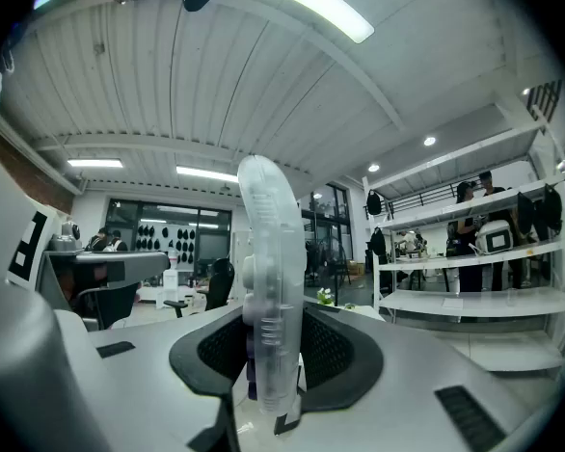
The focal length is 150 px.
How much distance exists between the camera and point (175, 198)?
10.747ft

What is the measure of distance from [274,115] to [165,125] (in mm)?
1527

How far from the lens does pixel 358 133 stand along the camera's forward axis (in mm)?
1869

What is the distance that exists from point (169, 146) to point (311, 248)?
4.740 meters

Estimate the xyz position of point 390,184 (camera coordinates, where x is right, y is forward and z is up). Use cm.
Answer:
(116.2, 133.6, 45.1)

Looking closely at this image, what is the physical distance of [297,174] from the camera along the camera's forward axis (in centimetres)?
285.8

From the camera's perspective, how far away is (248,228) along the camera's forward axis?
409.6cm

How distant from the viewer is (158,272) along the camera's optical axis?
0.131 meters

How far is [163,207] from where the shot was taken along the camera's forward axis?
325.2 cm

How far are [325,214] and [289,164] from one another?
13.375 ft

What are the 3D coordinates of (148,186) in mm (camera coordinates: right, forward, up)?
(-3349, 2815, 1031)

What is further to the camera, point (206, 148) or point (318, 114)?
point (206, 148)

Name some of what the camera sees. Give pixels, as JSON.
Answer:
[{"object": "calculator", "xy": [272, 281]}]

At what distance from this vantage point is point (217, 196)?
3779mm

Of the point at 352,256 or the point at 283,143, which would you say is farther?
the point at 352,256

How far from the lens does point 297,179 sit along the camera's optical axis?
115.31 inches

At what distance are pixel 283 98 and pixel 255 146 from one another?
904 millimetres

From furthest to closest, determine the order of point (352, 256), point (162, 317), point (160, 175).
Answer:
point (352, 256) > point (160, 175) > point (162, 317)
